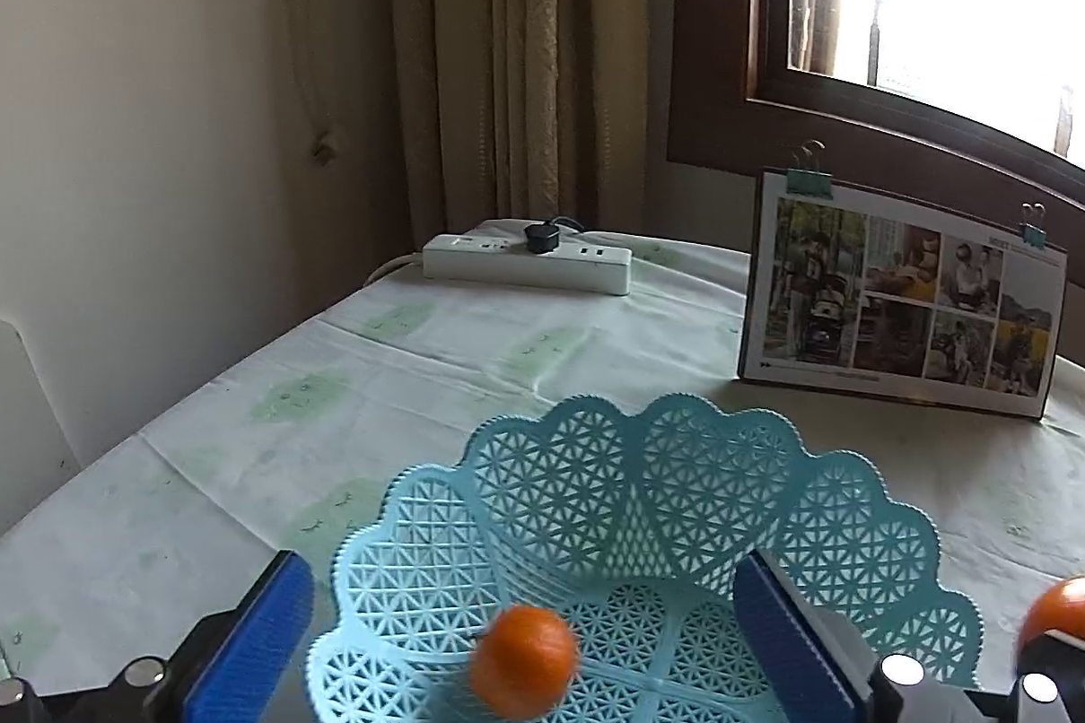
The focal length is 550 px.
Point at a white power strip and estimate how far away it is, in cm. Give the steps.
Position in the image: (576, 265)
Endpoints: (423, 251), (630, 270)
Size in pixels = sqrt((630 - 423)**2 + (270 - 251)**2) = 208 px
Real size ~ 18.6 cm
Depth = focal length * real size / size in pixels = 550 * 18.6 / 208 = 49.2 cm
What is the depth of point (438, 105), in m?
0.709
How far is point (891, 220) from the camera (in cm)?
29.5
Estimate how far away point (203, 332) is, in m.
0.616
